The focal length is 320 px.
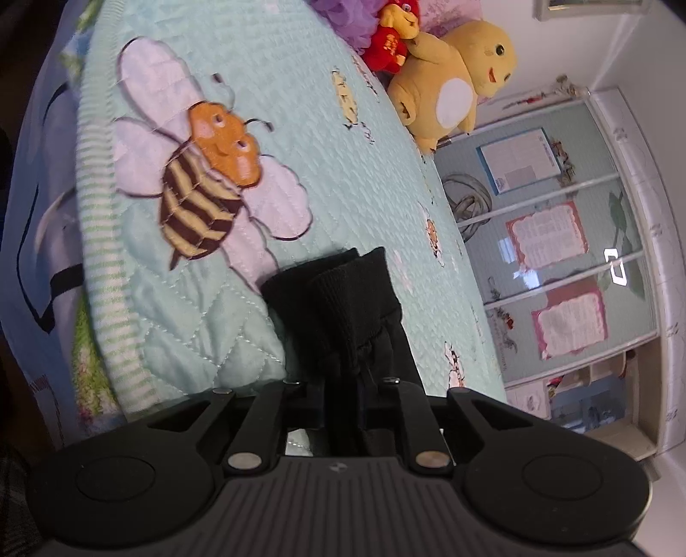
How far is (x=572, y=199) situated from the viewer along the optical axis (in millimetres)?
1988

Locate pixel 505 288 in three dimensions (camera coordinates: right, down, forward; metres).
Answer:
(1.337, -0.029, 2.323)

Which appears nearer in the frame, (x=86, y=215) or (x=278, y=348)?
(x=86, y=215)

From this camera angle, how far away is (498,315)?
2362 millimetres

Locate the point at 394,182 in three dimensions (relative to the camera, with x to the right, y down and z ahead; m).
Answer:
(0.085, -0.168, 0.466)

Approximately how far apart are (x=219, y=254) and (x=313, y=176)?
119 mm

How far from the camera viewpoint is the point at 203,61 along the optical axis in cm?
13.5

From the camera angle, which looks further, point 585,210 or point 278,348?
point 585,210

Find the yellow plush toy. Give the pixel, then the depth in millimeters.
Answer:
(454, 86), 931 millimeters

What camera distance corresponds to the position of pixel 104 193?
0.268 feet

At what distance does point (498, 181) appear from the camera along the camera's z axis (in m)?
2.242

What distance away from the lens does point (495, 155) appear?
221.2 cm

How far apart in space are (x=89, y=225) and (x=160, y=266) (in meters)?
0.030

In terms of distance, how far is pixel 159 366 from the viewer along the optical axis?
0.091m

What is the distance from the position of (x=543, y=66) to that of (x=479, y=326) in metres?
1.858

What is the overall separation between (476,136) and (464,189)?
478 mm

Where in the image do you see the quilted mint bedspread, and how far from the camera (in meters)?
(343, 171), 0.276 meters

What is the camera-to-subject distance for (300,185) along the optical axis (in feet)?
0.644
